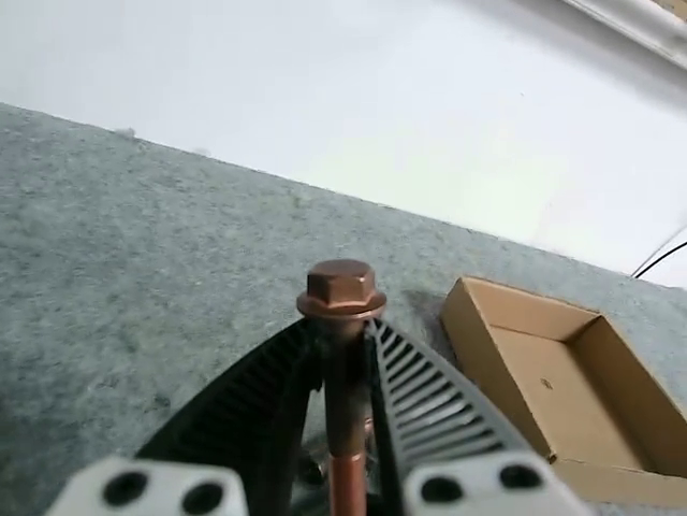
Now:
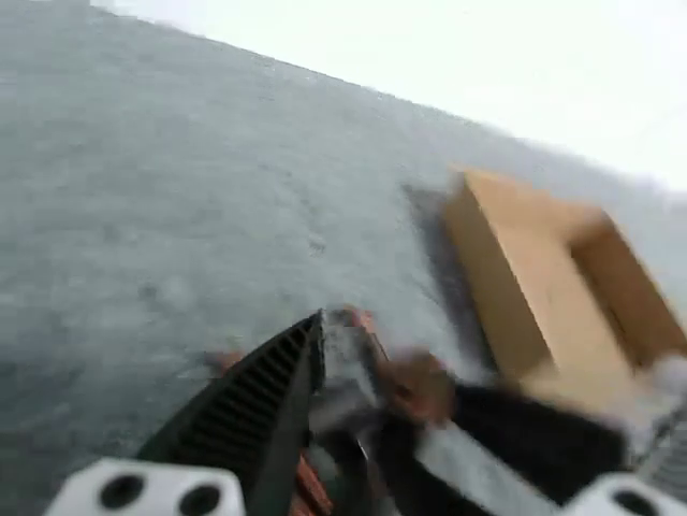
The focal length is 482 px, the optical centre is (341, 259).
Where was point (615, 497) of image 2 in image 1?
on the gripper
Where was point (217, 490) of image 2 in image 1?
on the gripper
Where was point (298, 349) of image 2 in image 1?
on the gripper
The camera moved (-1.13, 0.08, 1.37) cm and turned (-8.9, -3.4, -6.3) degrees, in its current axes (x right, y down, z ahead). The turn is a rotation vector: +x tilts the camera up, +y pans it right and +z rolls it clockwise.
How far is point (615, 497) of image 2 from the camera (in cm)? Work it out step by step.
In image 1: it moves with the camera, so can't triangulate
Depth by eye ≈ 7.5 cm
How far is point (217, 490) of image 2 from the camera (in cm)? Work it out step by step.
In image 1: it moves with the camera, so can't triangulate
Depth by eye ≈ 7.2 cm
